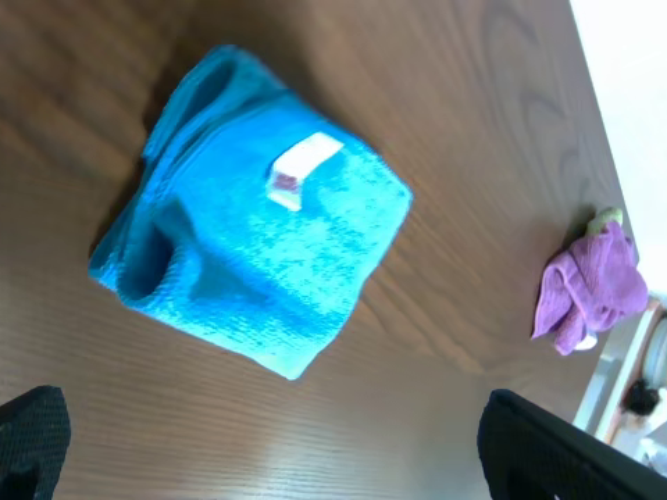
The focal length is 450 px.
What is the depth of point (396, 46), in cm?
27.6
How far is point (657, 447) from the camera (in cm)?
111.7
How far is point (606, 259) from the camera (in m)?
0.530
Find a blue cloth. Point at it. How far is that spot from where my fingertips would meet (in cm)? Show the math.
Where the fingertips would meet: at (264, 410), depth ≈ 9.5 cm
Blue cloth: at (242, 270), depth ≈ 20.1 cm
Ahead = object depth - fingertip depth = 20.1 - 9.5 = 10.6 cm
Right of the fingertips ≈ -1.1 cm
Down from the fingertips ≈ -2.5 cm
Total distance = √(ahead² + right² + down²) = √(10.6² + (-1.1)² + (-2.5)²) = 10.9 cm
